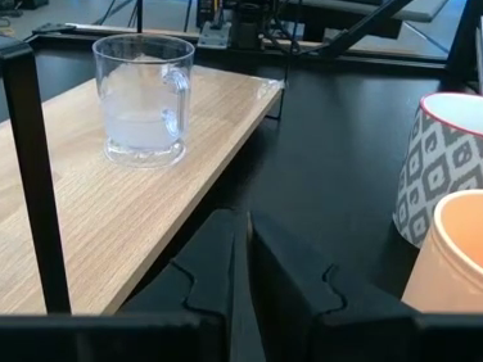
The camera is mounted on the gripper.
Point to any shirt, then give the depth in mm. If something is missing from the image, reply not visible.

not visible

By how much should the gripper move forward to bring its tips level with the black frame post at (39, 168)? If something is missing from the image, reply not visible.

About 21 mm

